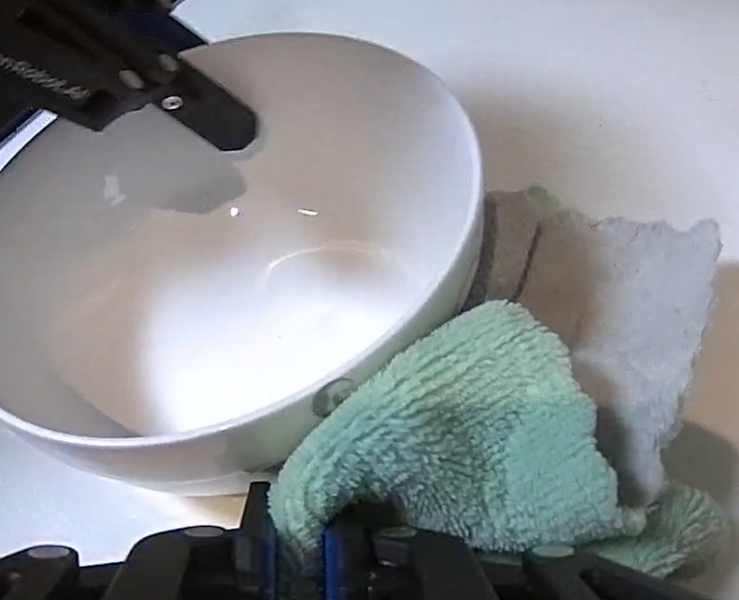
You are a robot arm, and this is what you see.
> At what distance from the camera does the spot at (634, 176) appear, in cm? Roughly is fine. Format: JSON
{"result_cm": 25}
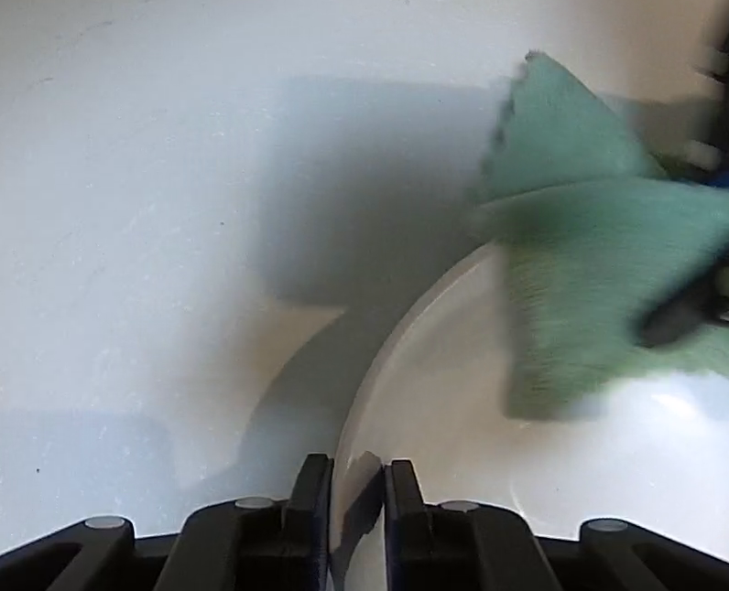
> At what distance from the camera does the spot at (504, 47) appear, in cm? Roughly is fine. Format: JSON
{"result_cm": 35}
